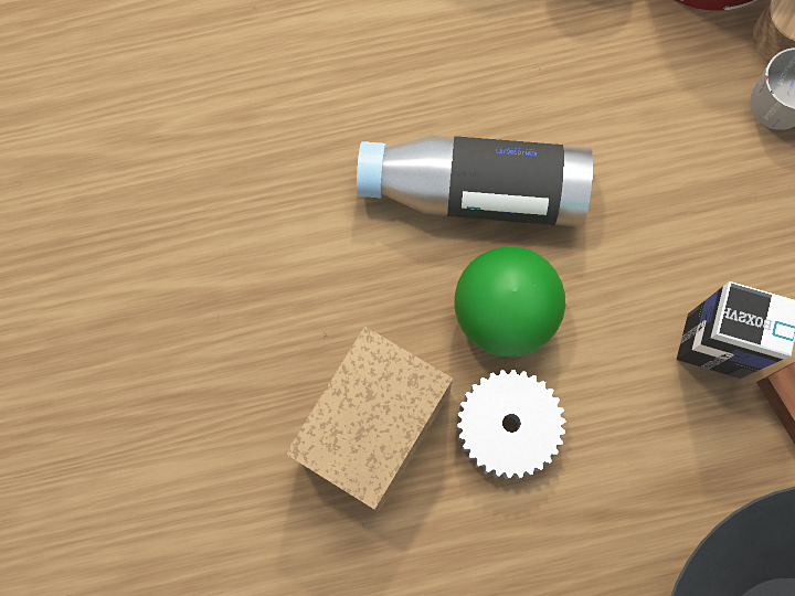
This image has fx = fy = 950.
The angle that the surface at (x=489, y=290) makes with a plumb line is 66 degrees.
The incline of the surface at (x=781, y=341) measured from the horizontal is 0 degrees.
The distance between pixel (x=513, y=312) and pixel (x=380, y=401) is 7.9 cm.
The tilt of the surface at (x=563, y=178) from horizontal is 10 degrees.
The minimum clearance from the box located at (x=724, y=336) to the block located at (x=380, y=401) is 12.4 cm.
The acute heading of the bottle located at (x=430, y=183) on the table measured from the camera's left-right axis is 6 degrees.
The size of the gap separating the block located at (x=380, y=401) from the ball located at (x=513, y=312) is 2.5 cm.
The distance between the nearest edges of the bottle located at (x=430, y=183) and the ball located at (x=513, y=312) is 1.9 cm.
